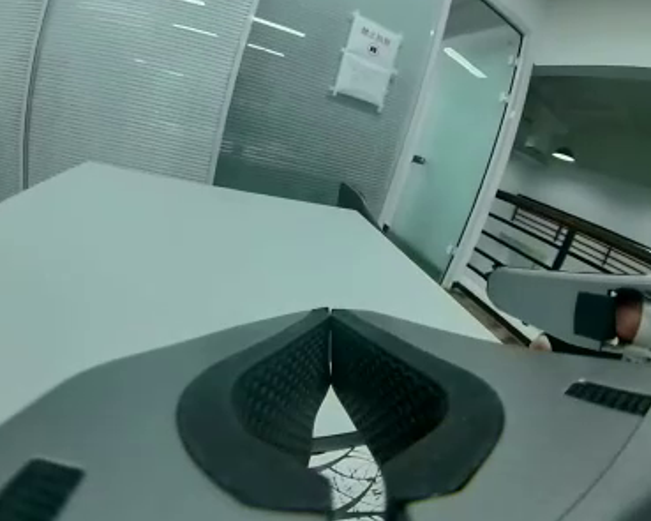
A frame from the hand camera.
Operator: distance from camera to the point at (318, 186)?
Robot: 155.3cm.
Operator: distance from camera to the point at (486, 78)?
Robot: 160.6cm.
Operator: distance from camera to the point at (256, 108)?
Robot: 119.7cm.
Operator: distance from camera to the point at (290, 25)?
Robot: 99.9cm.
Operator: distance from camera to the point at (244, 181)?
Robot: 139.1cm.
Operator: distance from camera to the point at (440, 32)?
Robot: 121.7cm.
